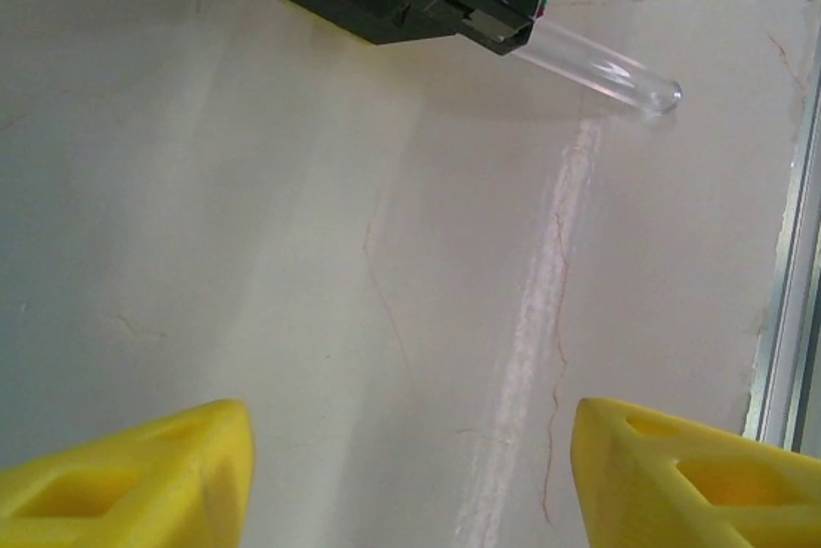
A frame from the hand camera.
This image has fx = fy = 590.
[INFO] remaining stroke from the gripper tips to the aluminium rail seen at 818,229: 5 in
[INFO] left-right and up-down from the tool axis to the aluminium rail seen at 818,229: 6 in right, 1 in down
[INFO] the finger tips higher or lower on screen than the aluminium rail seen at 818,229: lower
